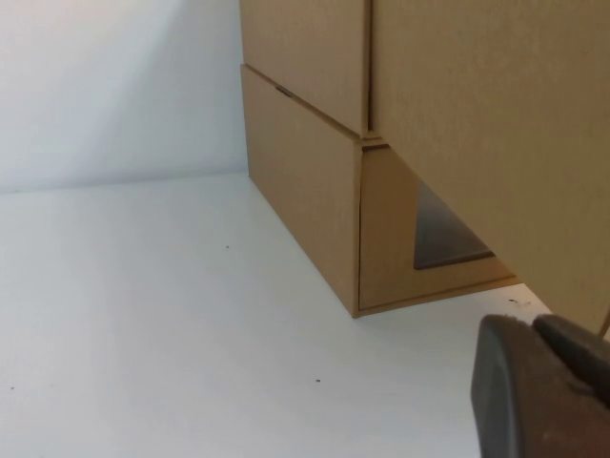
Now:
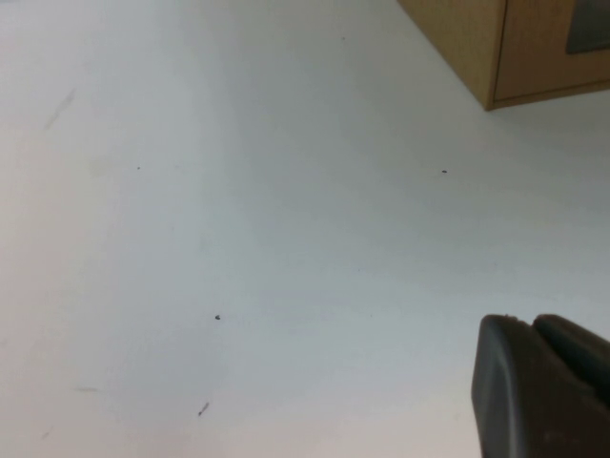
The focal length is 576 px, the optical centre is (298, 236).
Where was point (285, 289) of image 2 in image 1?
out of view
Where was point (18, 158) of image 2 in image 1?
out of view
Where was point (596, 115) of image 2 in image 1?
[446, 321]
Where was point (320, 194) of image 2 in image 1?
[200, 411]
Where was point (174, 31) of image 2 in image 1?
[62, 240]
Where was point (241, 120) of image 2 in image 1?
[124, 333]
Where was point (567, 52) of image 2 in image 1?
[415, 268]
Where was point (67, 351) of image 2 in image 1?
out of view
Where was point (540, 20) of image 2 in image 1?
[389, 244]
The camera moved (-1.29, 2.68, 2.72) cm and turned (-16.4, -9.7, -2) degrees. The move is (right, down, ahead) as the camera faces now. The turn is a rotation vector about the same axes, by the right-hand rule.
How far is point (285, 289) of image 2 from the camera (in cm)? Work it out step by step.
Match in image 1: out of view, so can't triangulate
Depth by eye ~ 29.9 cm
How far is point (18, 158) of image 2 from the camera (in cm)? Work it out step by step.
Match in image 1: out of view, so can't triangulate
Depth by eye ~ 41.9 cm
